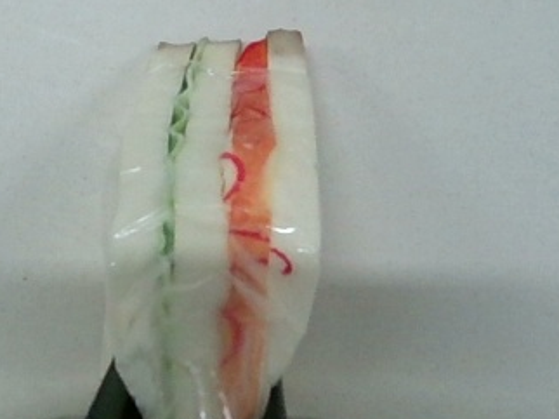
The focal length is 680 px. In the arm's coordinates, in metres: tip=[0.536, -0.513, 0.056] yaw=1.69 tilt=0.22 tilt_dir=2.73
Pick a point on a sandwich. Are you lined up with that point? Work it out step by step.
Sandwich: pixel (209, 268)
Spot straight below the gripper: (199, 388)
Error right in the picture ≈ 0.001 m
Error up in the picture ≈ 0.033 m
Picture right, in the arm's axes = (cos(yaw), sin(yaw)) = (cos(1.69), sin(1.69)) = (-0.119, 0.993)
Picture up, in the arm's axes = (-sin(yaw), cos(yaw)) = (-0.993, -0.119)
Move = error right * picture right + error up * picture up = 0.001 * (-0.119, 0.993) + 0.033 * (-0.993, -0.119) = (-0.033, -0.003) m
Target = tip + move = (0.536, -0.513) + (-0.033, -0.003) = (0.503, -0.516) m
Length of the move = sqrt((-0.033)^2 + (-0.003)^2) = 0.033 m
Lined up (within 0.02 m)? 0.033 >= 0.02, so no
